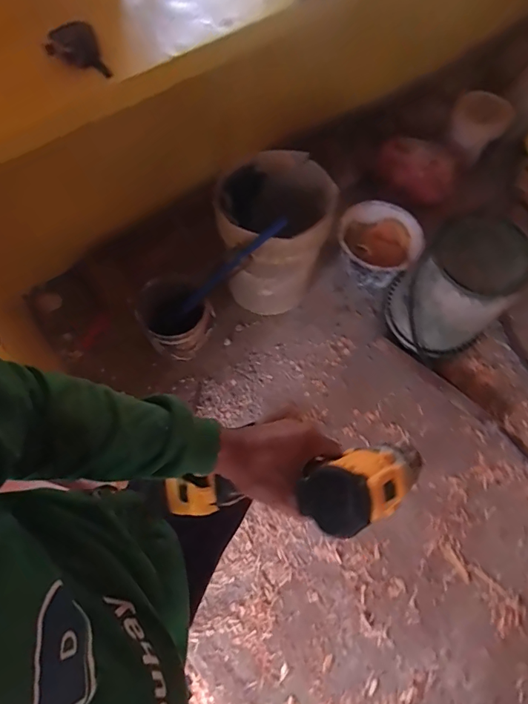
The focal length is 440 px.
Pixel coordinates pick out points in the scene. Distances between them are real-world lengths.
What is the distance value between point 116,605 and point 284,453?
171 mm

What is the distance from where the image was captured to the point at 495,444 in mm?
1313

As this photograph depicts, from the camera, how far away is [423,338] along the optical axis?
1260mm

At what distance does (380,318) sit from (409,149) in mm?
591

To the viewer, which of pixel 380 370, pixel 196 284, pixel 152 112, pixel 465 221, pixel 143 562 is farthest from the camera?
pixel 380 370

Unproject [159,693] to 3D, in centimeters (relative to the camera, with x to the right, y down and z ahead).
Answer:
(-7.3, 23.7, 30.7)

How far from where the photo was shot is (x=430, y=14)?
1554mm

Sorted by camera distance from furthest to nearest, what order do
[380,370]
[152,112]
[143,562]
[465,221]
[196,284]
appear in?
[380,370], [196,284], [465,221], [152,112], [143,562]

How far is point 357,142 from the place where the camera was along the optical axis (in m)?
1.95

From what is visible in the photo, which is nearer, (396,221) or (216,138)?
(216,138)

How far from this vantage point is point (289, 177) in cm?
121.9

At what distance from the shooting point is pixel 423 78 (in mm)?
1781

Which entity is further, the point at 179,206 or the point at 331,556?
the point at 179,206

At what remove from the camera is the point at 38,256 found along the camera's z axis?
2.707 feet

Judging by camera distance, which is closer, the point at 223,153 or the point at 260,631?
the point at 260,631

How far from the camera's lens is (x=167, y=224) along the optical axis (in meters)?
1.28

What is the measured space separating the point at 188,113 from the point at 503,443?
1235 mm

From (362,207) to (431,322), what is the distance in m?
0.46

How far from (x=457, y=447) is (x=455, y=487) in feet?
0.37

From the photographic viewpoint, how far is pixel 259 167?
3.974 feet

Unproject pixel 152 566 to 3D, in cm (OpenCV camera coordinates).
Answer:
(-11.5, 22.2, 45.8)

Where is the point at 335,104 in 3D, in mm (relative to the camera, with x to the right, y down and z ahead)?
(260, -899, 1612)

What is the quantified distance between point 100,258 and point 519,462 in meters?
1.38
